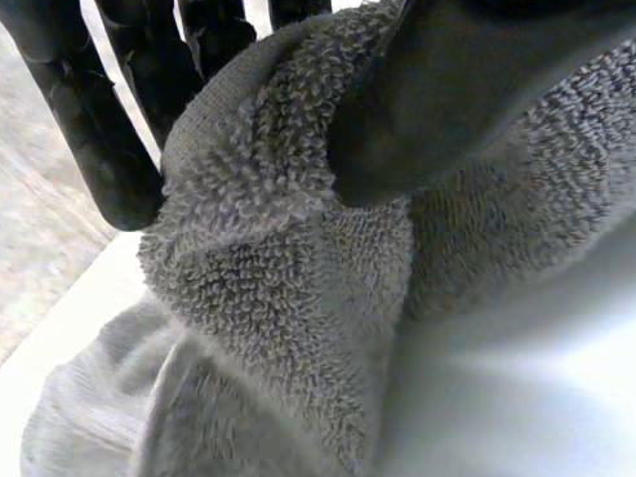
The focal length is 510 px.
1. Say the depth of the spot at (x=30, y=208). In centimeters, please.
Around 59.3 cm
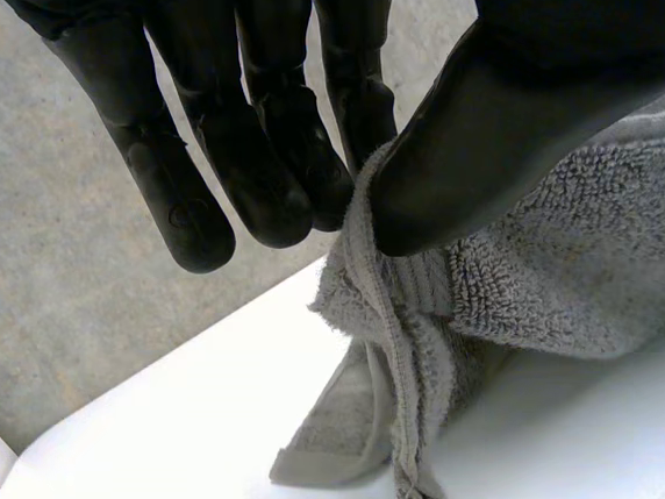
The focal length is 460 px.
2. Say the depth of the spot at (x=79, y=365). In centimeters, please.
Around 58.7 cm
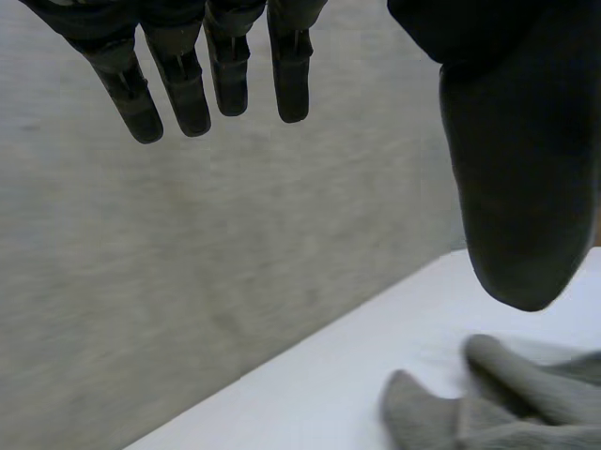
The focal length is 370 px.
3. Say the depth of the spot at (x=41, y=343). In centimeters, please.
Around 51.1 cm
